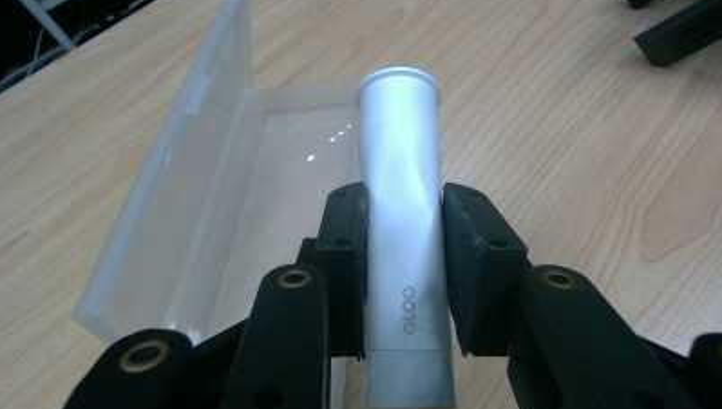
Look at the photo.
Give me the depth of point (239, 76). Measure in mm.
213 mm from the camera.
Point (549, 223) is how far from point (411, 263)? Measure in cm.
I get 12.0 cm.
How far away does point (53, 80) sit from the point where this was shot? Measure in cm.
It's roughly 34.9 cm from the lens.
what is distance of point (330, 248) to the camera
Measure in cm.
The depth is 7.4 cm.
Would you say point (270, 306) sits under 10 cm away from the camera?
yes
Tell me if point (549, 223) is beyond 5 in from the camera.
yes
